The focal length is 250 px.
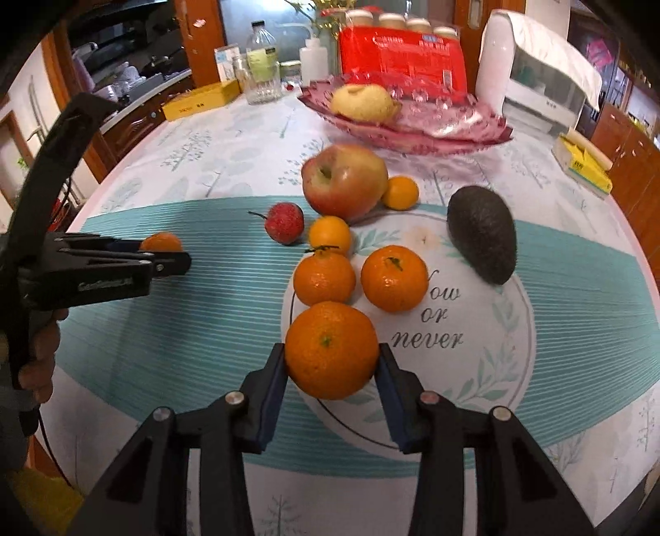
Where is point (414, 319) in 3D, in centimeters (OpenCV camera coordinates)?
(5.9, 2.5, 16.9)

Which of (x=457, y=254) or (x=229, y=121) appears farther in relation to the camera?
(x=229, y=121)

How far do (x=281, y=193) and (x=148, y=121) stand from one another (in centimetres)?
154.2

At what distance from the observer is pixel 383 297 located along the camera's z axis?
0.495 feet

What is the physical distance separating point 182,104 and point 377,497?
0.743 metres

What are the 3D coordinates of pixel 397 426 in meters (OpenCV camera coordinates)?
(0.023, 0.049, 0.075)

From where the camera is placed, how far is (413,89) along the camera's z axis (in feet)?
1.029

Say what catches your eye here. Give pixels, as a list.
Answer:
- white appliance [536,78]
- red packet [402,58]
- pink glass dish [454,128]
- green label [261,54]
- white plastic bottle [314,62]
- desk [578,289]

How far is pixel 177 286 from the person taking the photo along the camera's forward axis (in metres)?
0.189

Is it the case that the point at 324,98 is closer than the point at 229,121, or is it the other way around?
the point at 324,98

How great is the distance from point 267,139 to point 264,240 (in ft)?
0.645

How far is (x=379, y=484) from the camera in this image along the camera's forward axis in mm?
114

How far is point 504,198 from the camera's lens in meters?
0.238

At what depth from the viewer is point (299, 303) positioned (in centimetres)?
17.8

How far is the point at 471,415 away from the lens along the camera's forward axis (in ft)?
0.225

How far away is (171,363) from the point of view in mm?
155

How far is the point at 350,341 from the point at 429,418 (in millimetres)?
45

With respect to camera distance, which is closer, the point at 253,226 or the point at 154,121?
the point at 253,226
